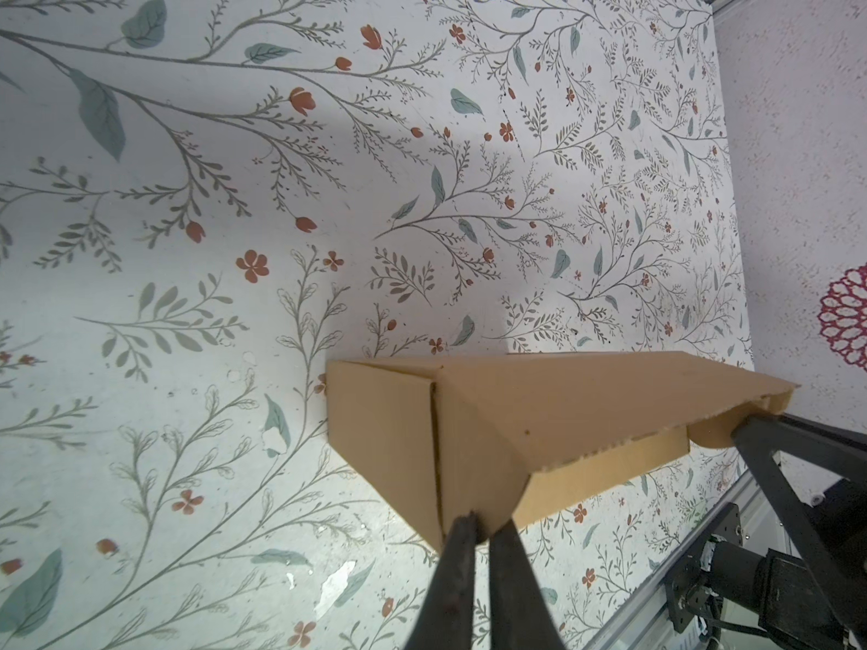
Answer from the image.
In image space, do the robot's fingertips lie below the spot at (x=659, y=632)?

No.

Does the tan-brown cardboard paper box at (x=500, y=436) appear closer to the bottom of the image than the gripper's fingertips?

No.

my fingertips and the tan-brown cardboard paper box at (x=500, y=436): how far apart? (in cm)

Approximately 2.5 cm.

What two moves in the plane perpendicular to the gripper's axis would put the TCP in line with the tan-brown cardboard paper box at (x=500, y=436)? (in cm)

Right: 0.3 cm, up: 2.4 cm.

